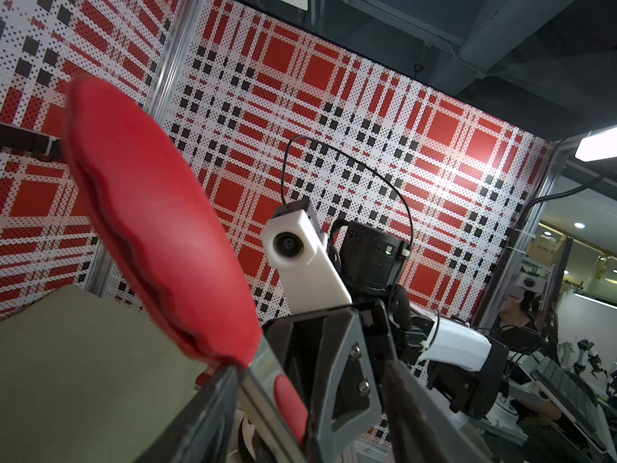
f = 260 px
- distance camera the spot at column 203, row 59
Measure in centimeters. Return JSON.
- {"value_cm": 68.2}
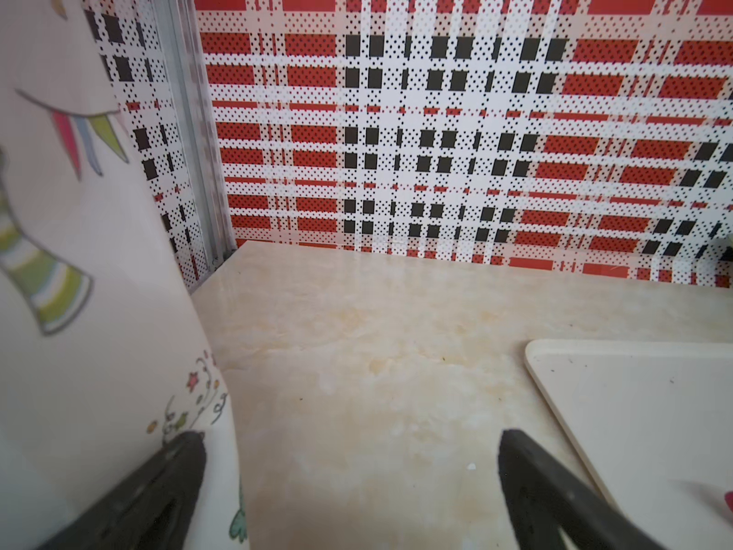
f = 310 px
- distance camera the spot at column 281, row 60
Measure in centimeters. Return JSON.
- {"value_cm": 40.5}
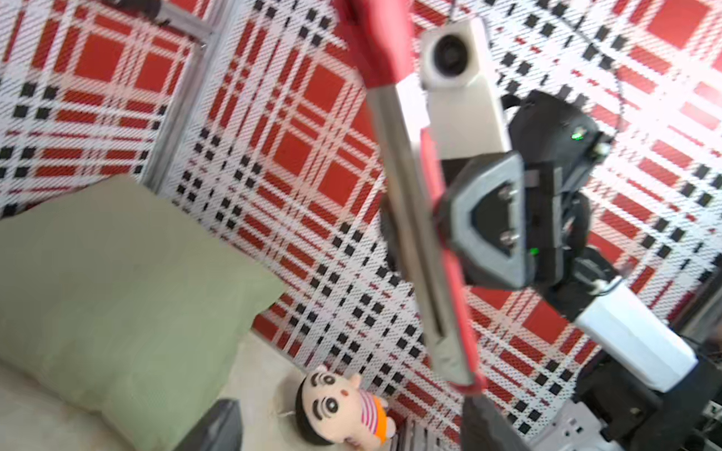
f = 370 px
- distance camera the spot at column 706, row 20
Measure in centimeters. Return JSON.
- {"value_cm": 58.1}
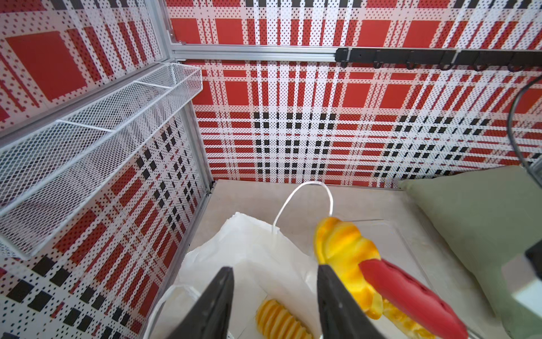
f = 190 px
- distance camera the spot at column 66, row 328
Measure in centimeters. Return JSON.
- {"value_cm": 30.2}
